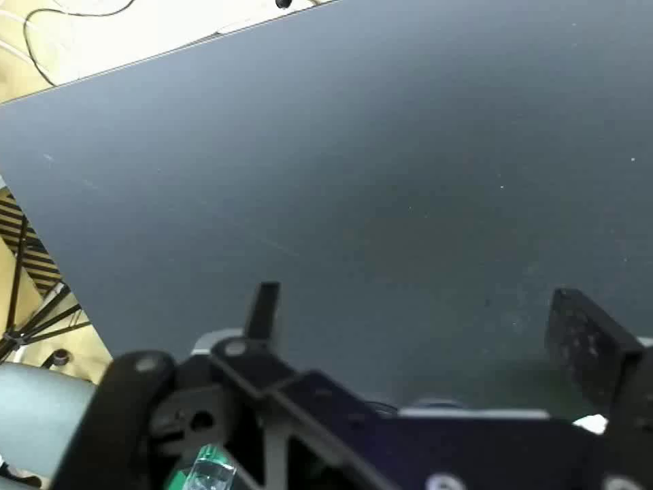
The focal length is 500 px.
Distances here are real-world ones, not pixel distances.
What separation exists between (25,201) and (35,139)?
3.62 inches

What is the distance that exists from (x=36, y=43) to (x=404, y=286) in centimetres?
125.6

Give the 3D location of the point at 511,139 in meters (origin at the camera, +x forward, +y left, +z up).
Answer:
(0.493, -0.182, 0.103)

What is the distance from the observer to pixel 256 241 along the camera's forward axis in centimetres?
60.1

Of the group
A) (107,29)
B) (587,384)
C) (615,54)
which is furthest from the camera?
(107,29)

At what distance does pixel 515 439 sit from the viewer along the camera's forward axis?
9.1 centimetres

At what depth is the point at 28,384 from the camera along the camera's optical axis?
136.9 cm

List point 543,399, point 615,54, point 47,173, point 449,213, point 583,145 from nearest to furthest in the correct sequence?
point 615,54
point 583,145
point 449,213
point 47,173
point 543,399

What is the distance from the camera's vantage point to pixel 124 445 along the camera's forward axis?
8.4cm

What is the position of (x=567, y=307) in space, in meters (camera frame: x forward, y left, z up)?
(0.148, -0.071, -0.019)

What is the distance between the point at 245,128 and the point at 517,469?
489 millimetres

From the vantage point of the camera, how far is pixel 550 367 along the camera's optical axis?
62.9 cm

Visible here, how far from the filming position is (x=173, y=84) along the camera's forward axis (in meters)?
0.516

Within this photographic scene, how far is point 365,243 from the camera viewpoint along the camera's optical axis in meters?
0.579

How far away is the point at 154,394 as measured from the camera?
9.7 cm

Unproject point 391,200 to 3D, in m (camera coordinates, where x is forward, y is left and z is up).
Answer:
(0.545, -0.071, 0.049)

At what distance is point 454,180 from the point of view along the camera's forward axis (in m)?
0.523

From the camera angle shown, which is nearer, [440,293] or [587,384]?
[587,384]

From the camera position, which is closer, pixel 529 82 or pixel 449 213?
pixel 529 82

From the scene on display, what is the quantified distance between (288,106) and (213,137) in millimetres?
92

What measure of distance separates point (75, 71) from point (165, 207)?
969 mm

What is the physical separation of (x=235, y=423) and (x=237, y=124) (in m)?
0.452
